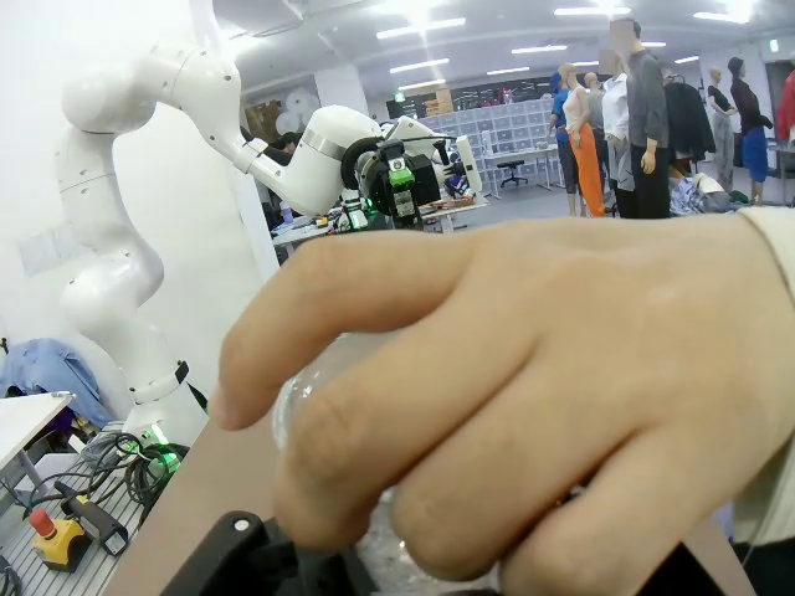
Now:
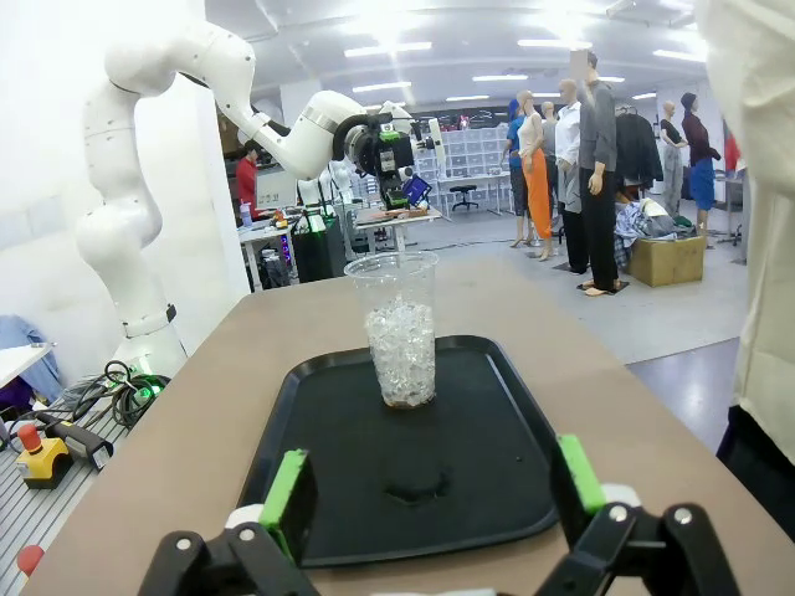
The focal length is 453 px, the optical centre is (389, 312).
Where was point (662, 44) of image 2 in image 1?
[702, 5]
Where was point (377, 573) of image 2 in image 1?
out of view
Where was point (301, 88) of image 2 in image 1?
[335, 75]
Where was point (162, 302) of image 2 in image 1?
[169, 362]
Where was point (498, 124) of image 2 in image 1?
[542, 96]
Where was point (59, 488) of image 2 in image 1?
[77, 571]
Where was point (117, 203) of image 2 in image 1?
[104, 260]
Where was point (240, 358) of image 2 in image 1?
[245, 449]
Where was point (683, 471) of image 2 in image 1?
out of view
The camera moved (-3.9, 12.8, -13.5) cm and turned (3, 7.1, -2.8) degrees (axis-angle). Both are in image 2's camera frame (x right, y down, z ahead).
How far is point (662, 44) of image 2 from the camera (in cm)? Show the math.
Same point in image 1: (702, 5)
Lens distortion: too large to triangulate
Depth ≈ 404.5 cm
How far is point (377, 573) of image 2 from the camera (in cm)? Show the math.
Same point in image 1: out of view, so can't triangulate
Depth ≈ 25.8 cm
